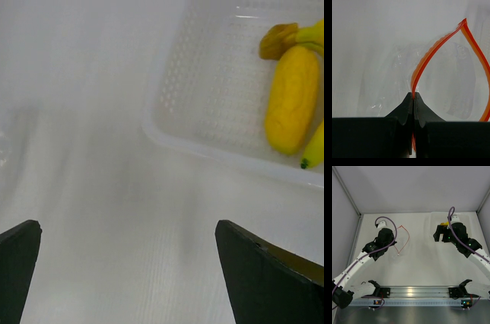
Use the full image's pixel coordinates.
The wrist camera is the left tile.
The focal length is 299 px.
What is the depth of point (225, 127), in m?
0.384
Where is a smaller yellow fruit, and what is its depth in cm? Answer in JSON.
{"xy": [292, 99], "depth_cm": 32.2}
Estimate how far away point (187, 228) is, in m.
0.378
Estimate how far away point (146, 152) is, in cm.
41.1
